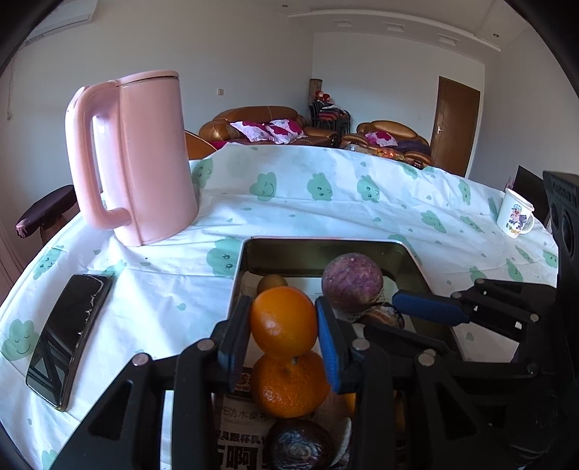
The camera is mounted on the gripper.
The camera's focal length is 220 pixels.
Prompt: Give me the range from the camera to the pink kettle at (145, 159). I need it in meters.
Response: Close to 0.203 meters.

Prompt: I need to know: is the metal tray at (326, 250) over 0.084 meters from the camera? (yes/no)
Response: Yes

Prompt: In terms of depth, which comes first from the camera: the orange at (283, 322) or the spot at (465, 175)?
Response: The orange at (283, 322).

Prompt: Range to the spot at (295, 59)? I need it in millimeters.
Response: 3014 millimeters.

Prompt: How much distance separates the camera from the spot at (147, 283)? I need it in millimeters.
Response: About 187 millimeters from the camera.

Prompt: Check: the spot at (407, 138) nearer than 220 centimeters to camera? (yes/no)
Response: No

